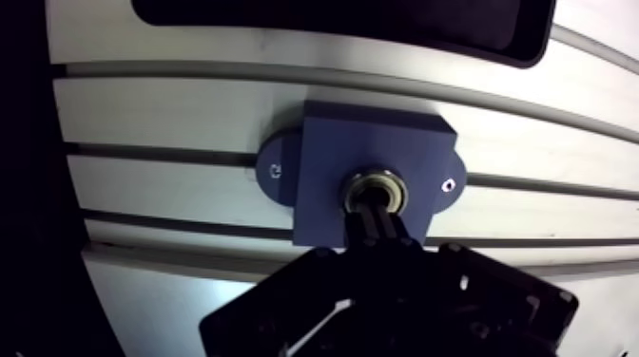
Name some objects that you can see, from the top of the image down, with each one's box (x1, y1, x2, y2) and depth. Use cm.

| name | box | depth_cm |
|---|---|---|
| blue mounting block | [256, 102, 466, 248] | 17.5 |
| metal ring | [342, 170, 408, 214] | 17.5 |

